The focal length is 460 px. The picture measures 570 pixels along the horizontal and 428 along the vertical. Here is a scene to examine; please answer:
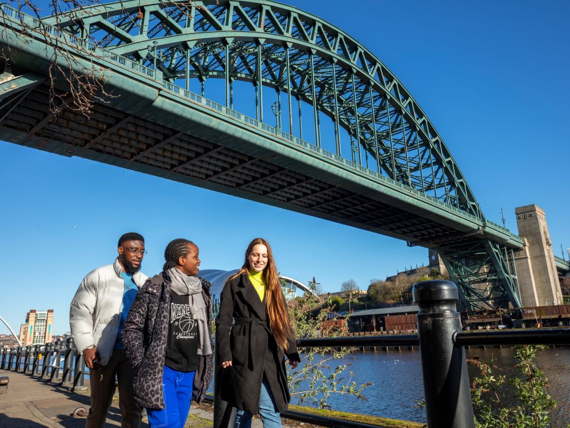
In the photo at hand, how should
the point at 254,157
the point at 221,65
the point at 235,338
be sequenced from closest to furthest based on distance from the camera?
the point at 235,338 < the point at 254,157 < the point at 221,65

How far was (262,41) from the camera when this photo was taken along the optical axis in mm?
27438

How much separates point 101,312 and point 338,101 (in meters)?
41.7

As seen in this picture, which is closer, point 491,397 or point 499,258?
point 491,397

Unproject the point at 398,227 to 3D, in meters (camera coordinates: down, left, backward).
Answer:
(1.23, -10.65, -43.17)

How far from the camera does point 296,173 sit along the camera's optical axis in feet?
96.6

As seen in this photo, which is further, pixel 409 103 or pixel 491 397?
pixel 409 103

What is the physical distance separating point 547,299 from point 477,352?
72.7 feet

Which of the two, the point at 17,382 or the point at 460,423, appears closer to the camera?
the point at 460,423

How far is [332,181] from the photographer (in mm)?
28478

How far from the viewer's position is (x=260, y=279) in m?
3.06

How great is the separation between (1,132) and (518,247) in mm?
48331

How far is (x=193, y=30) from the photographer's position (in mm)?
22172

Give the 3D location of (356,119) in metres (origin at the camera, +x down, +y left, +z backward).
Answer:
(-7.17, -5.40, -34.96)

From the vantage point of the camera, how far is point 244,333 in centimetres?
277

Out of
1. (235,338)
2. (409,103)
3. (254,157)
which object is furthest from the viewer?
(409,103)

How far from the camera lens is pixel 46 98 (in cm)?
1879

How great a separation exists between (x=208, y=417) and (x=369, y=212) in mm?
33227

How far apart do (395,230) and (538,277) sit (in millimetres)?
18396

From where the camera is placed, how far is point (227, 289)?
2.90 m

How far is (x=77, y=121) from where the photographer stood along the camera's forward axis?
66.7 ft

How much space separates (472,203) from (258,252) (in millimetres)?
49806

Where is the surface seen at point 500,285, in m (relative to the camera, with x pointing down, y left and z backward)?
(7.45, -22.38, -47.40)
